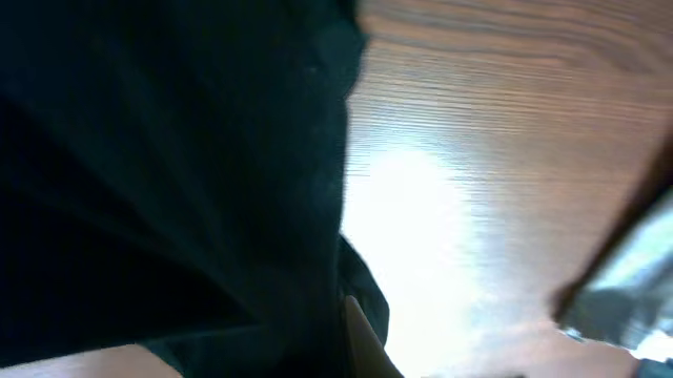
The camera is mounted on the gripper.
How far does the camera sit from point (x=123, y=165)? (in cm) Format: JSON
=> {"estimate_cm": 15.9}
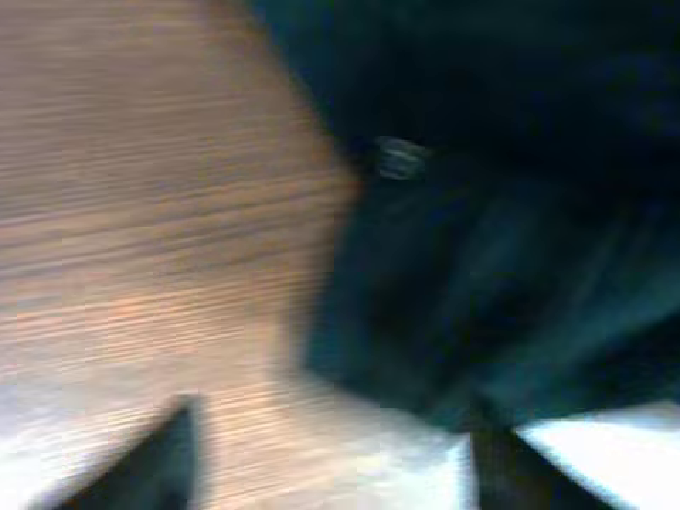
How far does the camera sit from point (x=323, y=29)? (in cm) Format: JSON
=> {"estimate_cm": 19.0}
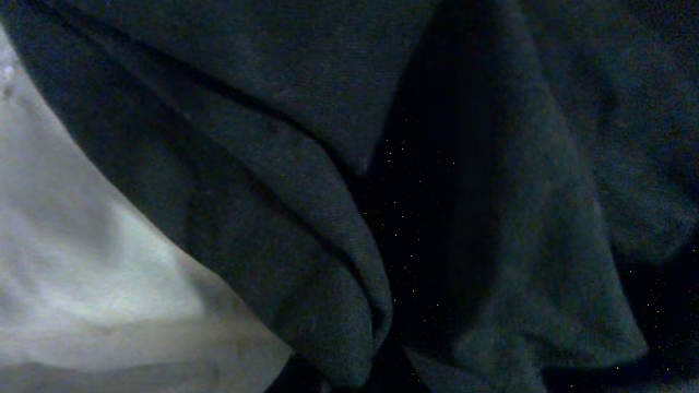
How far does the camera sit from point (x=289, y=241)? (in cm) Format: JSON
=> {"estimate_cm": 9.4}
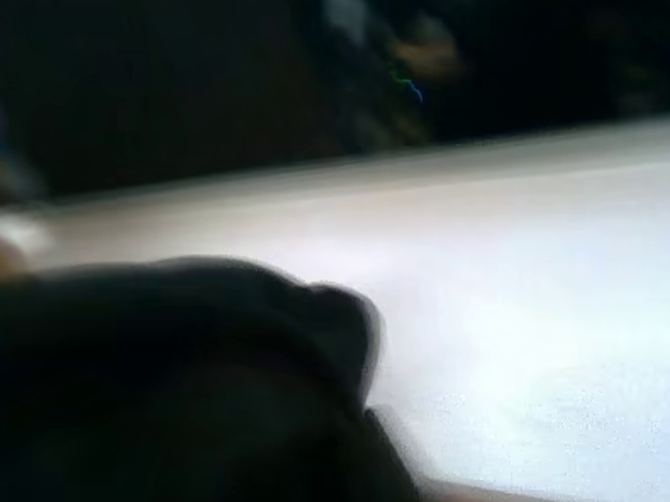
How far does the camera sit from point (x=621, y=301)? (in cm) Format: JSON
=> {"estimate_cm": 48.7}
